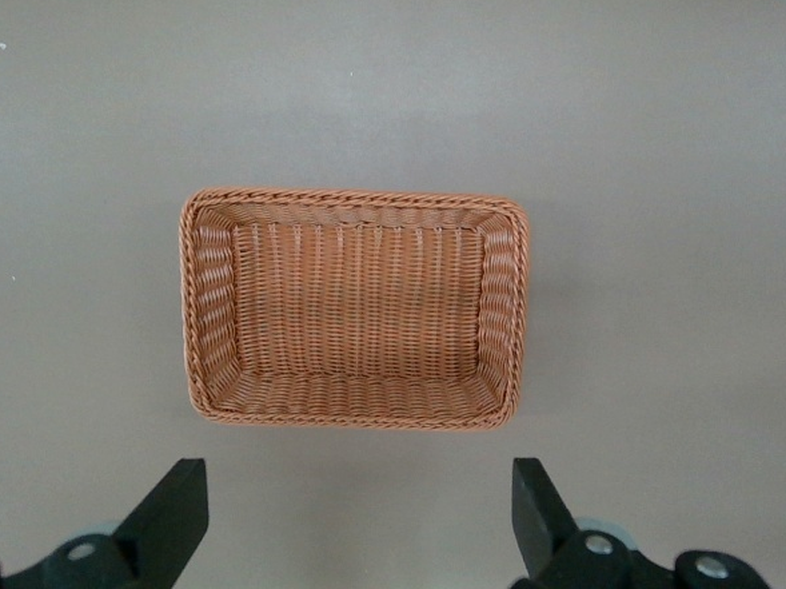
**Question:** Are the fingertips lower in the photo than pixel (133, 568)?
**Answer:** No.

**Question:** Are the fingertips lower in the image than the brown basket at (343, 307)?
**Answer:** Yes.

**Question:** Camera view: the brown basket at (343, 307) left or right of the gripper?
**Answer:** Left.

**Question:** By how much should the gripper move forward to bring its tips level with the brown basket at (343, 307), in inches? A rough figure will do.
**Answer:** 16 inches.

